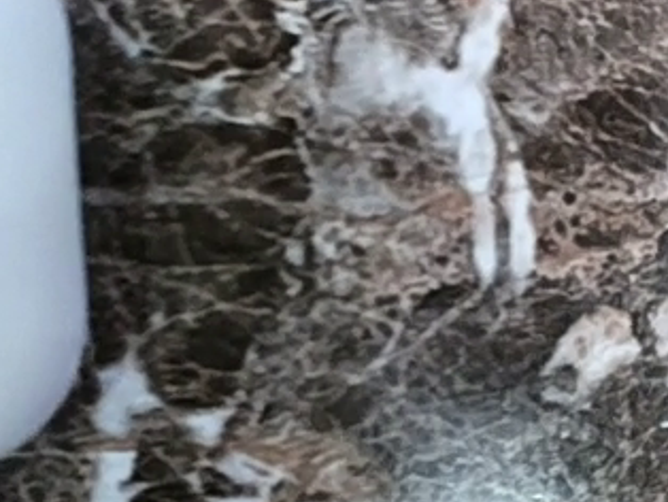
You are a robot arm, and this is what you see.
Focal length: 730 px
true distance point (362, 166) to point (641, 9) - 49 mm.
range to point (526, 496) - 104 mm.
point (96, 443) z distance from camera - 92 mm.
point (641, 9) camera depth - 97 mm.
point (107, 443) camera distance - 92 mm.
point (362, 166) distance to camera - 93 mm.
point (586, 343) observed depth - 102 mm.
